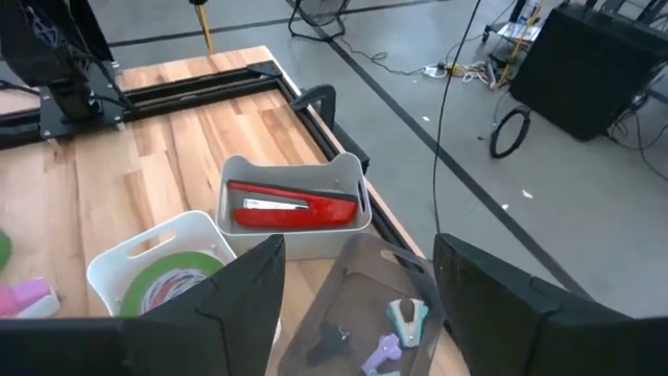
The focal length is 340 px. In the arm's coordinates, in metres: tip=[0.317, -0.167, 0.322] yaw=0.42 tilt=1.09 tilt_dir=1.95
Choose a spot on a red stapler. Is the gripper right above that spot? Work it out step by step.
Red stapler: pixel (291, 207)
Spot straight below the gripper: below the image
Offset right in the image ~ -0.045 m
Offset up in the image ~ 0.240 m
Image right, in the arm's axes = (cos(yaw), sin(yaw)) = (cos(0.42), sin(0.42)) = (0.913, 0.408)
Image up, in the arm's axes = (-sin(yaw), cos(yaw)) = (-0.408, 0.913)
Move = offset right * image right + offset up * image up = -0.045 * (0.913, 0.408) + 0.240 * (-0.408, 0.913) = (-0.139, 0.201) m
New position = tip + move = (0.317, -0.167) + (-0.139, 0.201) = (0.178, 0.034) m
Length of the move = sqrt((-0.139)**2 + 0.201**2) = 0.244 m
Lined up (within 0.02 m)? 0.244 >= 0.02, so no
